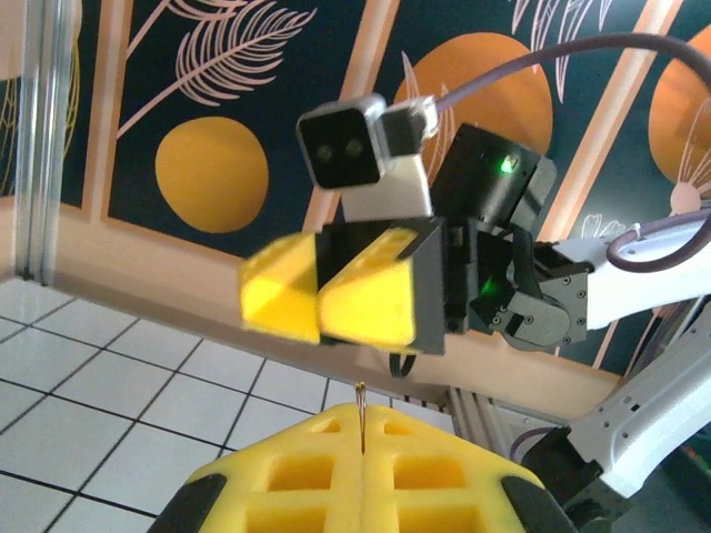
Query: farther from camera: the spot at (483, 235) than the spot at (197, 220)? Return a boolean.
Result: false
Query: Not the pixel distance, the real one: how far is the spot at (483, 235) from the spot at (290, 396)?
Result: 40.5 centimeters
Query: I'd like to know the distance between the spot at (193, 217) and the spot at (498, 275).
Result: 53.4 centimeters
